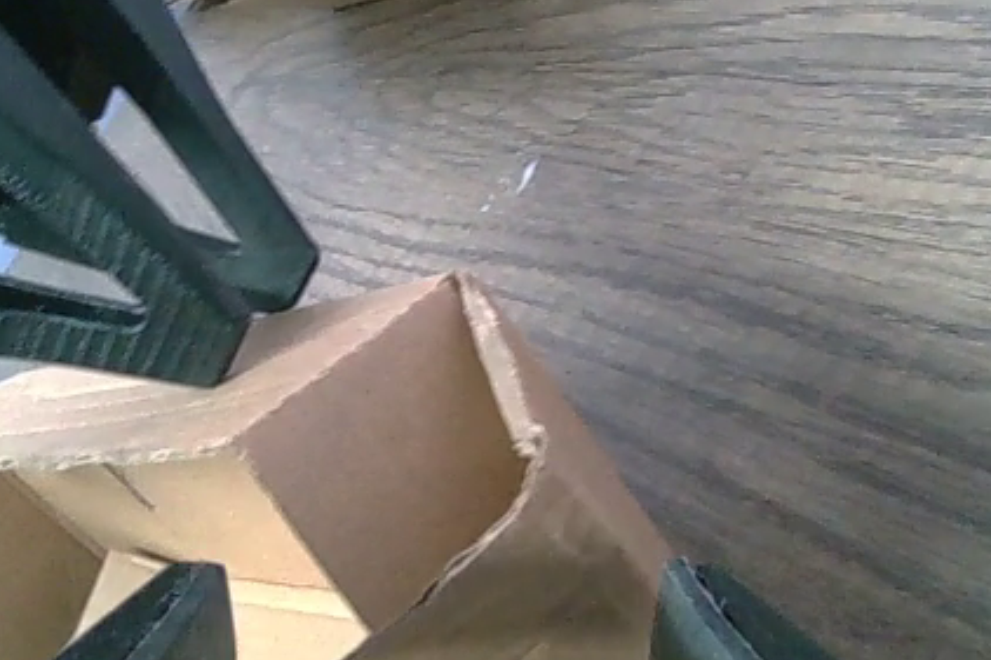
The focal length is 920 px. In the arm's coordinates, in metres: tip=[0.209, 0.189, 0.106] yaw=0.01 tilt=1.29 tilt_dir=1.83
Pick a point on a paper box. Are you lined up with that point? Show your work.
Paper box: at (393, 480)
Where the gripper would land if lowered straight down: (484, 638)
Offset right in the picture ≈ -0.015 m
Offset up in the picture ≈ 0.027 m
Picture right, in the arm's axes = (cos(yaw), sin(yaw)) = (cos(0.01), sin(0.01)) = (1.000, 0.010)
Picture up, in the arm's axes = (-sin(yaw), cos(yaw)) = (-0.010, 1.000)
Move = offset right × picture right + offset up × picture up = -0.015 × (1.000, 0.010) + 0.027 × (-0.010, 1.000) = (-0.015, 0.027) m
Target = tip + move = (0.209, 0.189) + (-0.015, 0.027) = (0.194, 0.216) m
Distance to move = √((-0.015)² + 0.027²) = 0.031 m
Lined up (within 0.02 m)? 0.031 ≥ 0.02, so no
